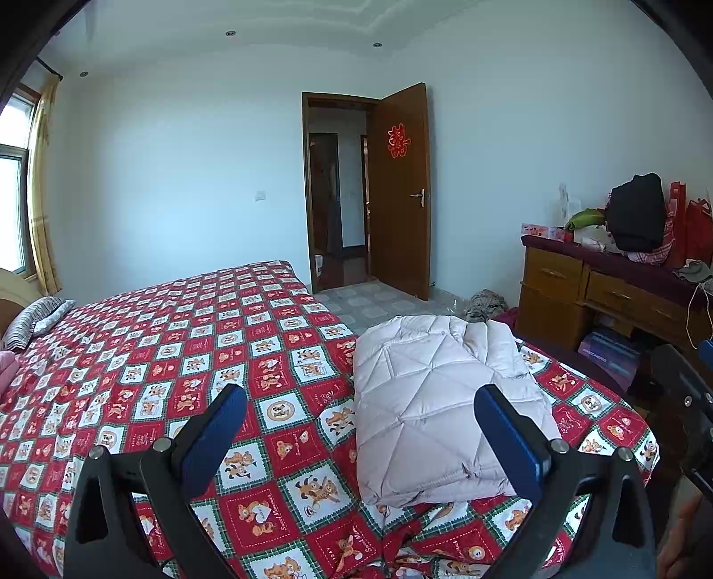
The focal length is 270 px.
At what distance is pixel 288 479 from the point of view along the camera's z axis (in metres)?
0.315

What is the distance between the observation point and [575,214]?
99.4 centimetres

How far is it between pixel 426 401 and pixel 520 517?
196mm

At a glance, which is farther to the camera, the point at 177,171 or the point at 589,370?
the point at 177,171

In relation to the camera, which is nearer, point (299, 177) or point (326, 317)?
point (326, 317)

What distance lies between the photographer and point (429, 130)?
196.7 cm

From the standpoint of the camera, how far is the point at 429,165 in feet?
6.600

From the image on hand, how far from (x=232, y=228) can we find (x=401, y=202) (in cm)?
154.4

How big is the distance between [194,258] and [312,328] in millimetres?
1884

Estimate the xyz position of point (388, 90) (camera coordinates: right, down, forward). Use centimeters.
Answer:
(30.6, -229.7, 222.8)

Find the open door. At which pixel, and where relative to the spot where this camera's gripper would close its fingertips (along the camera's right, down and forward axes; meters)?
(401, 187), offset (0.383, -1.147, 2.229)

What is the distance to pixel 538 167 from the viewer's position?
1247 mm

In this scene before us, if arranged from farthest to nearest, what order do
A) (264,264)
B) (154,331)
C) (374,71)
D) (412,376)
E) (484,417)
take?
(374,71) → (264,264) → (154,331) → (412,376) → (484,417)

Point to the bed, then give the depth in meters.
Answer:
(156,356), 0.608 meters

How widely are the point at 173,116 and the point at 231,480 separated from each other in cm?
263.0

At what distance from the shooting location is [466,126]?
64.13 inches

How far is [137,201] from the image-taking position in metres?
1.610

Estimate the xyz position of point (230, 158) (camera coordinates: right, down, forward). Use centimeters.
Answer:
(-110.0, -127.6, 191.9)

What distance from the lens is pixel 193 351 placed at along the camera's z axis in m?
0.642
